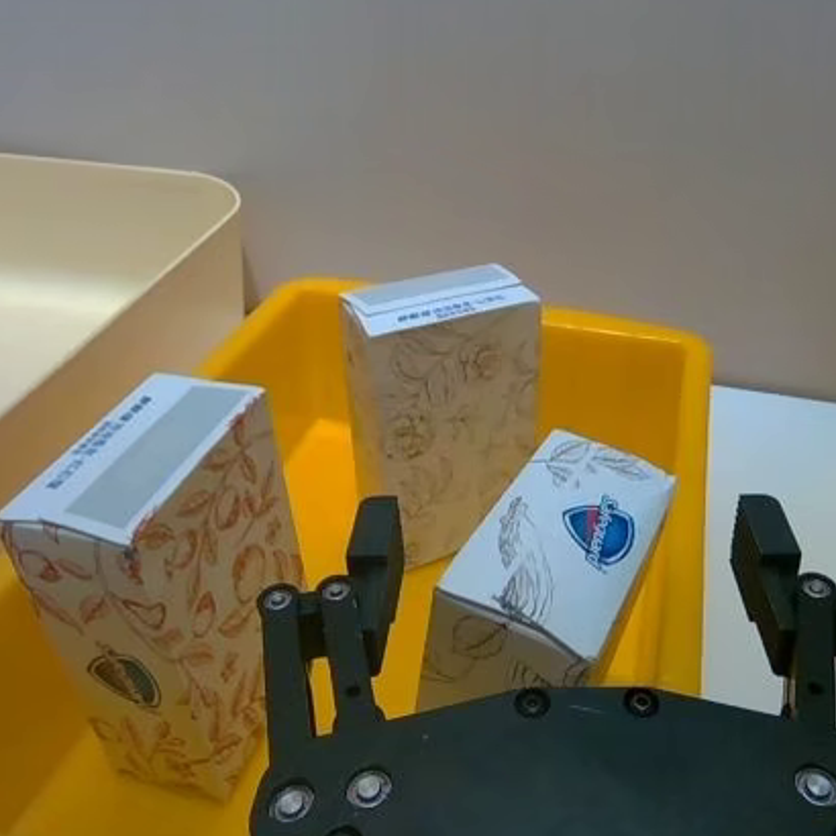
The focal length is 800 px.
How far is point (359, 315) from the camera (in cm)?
25.3
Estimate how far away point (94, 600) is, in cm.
17.9
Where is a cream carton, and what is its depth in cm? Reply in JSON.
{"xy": [147, 537], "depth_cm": 17.3}
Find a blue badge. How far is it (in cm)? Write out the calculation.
Location: (602, 527)
Opposite edges: (591, 507), (618, 561)
Span in pixels = √((618 - 591)² + (561 - 507)²) = 60 px
Actual span ≈ 1.4 cm
Depth = focal length × actual span / span in pixels = 800 × 1.4 / 60 = 18.7 cm
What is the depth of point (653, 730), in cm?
11.7
